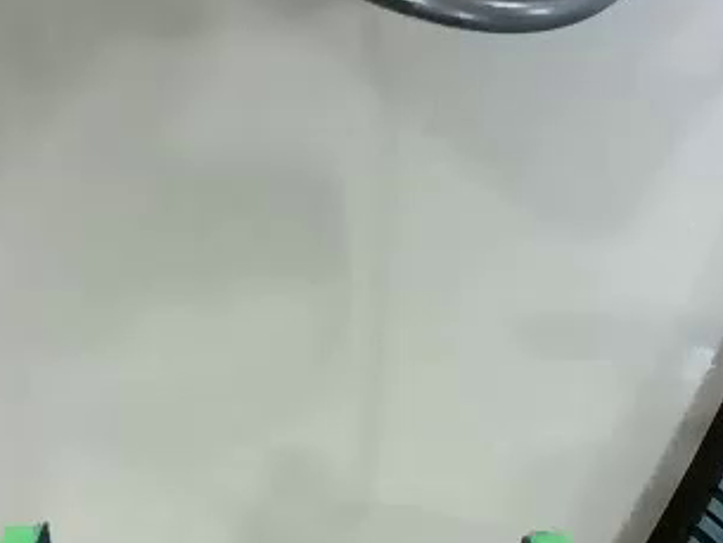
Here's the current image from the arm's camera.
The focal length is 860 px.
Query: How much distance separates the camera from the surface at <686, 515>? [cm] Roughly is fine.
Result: 28
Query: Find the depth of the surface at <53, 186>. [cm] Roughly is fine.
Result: 26
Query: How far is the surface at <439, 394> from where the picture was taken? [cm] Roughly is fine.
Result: 27
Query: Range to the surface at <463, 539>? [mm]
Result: 266
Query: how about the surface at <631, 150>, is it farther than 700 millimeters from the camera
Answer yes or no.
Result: no
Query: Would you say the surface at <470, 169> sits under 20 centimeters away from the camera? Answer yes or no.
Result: no
